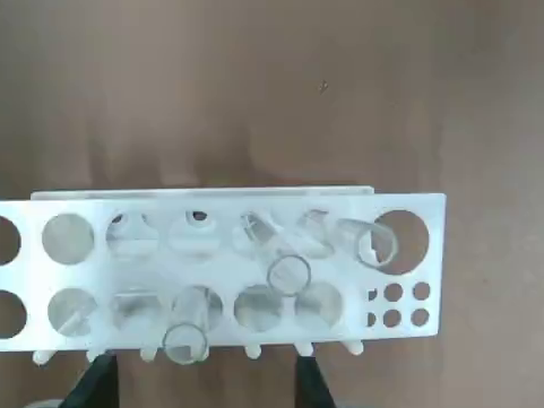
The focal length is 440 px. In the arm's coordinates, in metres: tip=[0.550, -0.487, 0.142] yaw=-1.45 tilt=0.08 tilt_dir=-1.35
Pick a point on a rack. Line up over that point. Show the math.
Rack: at (195, 271)
Going straight down, the gripper lands at: (208, 341)
Offset right in the image: about -0.006 m
Offset up in the image: about 0.028 m
Image right, in the arm's axes = (cos(yaw), sin(yaw)) = (cos(-1.45), sin(-1.45)) = (0.121, -0.993)
Image up, in the arm's axes = (-sin(yaw), cos(yaw)) = (0.993, 0.121)
Move = offset right * image right + offset up * image up = -0.006 * (0.121, -0.993) + 0.028 * (0.993, 0.121) = (0.027, 0.009) m
Target = tip + move = (0.550, -0.487) + (0.027, 0.009) = (0.577, -0.478) m
Distance to move = sqrt(0.027^2 + 0.009^2) = 0.028 m
Lined up before the move (within 0.02 m)? 0.028 >= 0.02, so no
